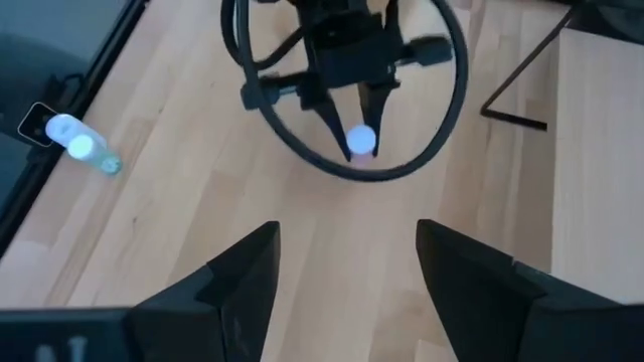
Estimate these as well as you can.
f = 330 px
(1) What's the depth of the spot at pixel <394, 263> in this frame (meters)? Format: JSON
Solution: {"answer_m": 0.376}
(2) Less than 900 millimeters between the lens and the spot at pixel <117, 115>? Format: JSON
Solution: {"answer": true}
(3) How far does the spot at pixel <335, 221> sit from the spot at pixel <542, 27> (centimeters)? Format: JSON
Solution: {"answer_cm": 44.4}
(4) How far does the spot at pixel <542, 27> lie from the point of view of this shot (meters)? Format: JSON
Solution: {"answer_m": 0.494}
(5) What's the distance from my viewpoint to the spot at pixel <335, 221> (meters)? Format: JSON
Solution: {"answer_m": 0.389}
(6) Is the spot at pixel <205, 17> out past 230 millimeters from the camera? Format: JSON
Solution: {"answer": true}
